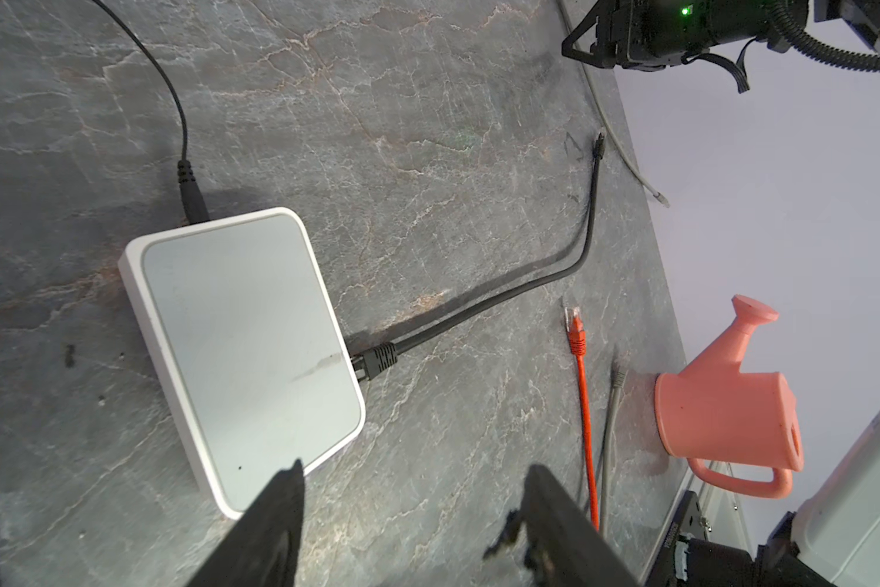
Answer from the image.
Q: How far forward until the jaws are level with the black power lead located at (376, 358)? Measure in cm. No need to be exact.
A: 10cm
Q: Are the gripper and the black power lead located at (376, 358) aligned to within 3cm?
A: No
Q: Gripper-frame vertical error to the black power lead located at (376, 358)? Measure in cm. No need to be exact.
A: Down: 5cm
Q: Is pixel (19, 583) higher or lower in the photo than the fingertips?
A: Lower
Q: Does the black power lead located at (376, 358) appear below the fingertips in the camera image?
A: No
